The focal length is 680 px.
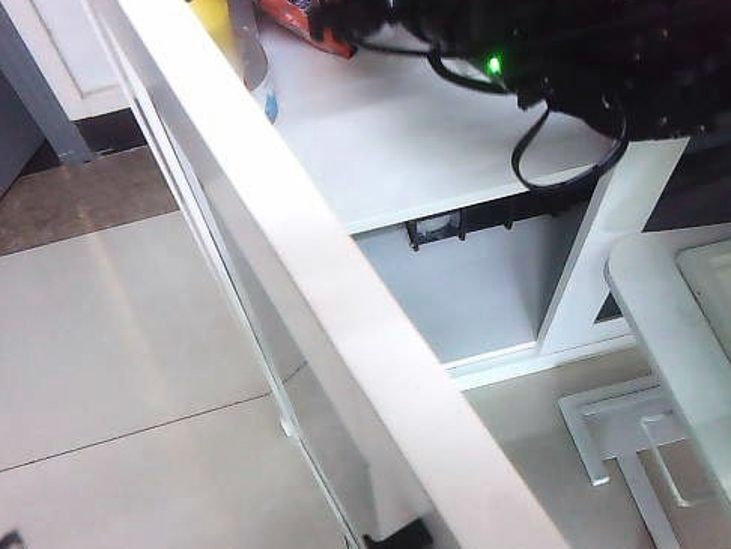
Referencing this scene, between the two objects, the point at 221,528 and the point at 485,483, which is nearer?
the point at 485,483

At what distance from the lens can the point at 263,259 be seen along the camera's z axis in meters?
0.18

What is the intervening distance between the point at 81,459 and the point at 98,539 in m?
0.14

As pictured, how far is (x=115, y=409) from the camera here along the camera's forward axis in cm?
113.1

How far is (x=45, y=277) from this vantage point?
50.70 inches

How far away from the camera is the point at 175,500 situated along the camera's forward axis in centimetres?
104.3

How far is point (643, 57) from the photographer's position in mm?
322

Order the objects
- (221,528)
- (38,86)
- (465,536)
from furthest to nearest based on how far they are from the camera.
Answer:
(38,86)
(221,528)
(465,536)

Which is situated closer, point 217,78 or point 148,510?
point 217,78

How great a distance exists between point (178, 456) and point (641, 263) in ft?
2.45

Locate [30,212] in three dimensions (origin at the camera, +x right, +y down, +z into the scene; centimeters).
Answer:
(-67.9, -12.5, 137.8)

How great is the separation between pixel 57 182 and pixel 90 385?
0.49 m

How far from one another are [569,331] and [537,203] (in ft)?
0.83

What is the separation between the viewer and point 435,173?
73.2 centimetres

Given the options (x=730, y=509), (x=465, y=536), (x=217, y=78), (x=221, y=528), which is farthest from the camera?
(x=221, y=528)

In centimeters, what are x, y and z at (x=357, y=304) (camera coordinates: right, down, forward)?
(-0.2, 0.7, 15.1)

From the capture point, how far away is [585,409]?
1070 mm

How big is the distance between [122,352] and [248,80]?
0.67 metres

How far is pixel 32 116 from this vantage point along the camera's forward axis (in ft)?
4.38

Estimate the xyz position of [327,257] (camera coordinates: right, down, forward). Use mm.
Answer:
(-9, -4, 157)

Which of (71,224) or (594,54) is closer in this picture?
(594,54)

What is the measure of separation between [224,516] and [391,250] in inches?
20.31

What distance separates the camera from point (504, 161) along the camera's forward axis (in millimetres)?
731
